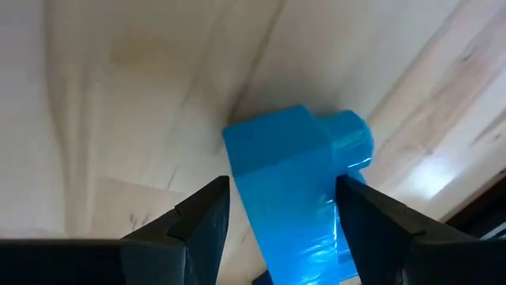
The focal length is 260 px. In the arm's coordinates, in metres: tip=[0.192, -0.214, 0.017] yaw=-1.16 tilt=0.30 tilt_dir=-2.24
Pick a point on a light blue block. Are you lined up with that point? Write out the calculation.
Light blue block: at (296, 186)
Spot straight below the gripper: (282, 187)
Error right in the picture: about 0.004 m
Error up in the picture: about 0.008 m
Picture right, in the arm's axes = (cos(yaw), sin(yaw)) = (cos(-1.16), sin(-1.16)) = (0.399, -0.917)
Picture up, in the arm's axes = (-sin(yaw), cos(yaw)) = (0.917, 0.399)
Move = error right * picture right + error up * picture up = 0.004 * (0.399, -0.917) + 0.008 * (0.917, 0.399) = (0.009, 0.000) m
Goal = tip + move = (0.192, -0.214) + (0.009, 0.000) = (0.201, -0.214) m
Distance to move = sqrt(0.009^2 + 0.000^2) = 0.009 m
Lined up (within 0.02 m)? 0.009 < 0.02, so yes
